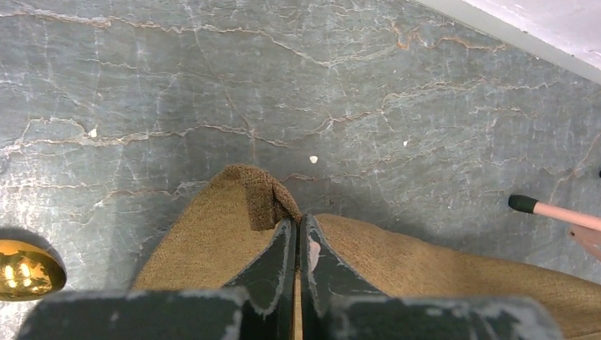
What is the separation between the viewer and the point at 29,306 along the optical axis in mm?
220

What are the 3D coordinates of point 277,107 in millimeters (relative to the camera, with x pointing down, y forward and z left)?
(-47, 275, 18)

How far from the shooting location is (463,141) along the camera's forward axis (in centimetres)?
37.2

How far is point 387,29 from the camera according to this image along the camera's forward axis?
0.31 meters

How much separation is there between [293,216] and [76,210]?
157 mm

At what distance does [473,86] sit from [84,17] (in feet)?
1.12

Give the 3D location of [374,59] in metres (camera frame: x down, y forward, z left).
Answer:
(-0.094, 0.309, -0.064)

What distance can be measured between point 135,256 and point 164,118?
0.313 ft

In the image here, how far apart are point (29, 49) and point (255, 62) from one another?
13.4 centimetres

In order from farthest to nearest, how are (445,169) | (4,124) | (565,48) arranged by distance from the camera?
(565,48)
(445,169)
(4,124)

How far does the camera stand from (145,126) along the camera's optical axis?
236 mm

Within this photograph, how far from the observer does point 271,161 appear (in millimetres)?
279

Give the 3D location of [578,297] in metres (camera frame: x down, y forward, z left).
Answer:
(0.115, 0.318, -0.250)

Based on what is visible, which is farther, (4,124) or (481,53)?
(481,53)

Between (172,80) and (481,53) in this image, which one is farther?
(481,53)

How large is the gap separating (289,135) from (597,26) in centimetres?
35.6

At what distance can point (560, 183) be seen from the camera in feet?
1.54

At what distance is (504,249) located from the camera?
43.3 cm

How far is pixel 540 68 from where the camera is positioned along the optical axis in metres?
0.41

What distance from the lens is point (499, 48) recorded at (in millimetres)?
378

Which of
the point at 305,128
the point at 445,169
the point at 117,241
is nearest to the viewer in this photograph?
the point at 117,241

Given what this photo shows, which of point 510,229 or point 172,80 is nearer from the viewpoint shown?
point 172,80
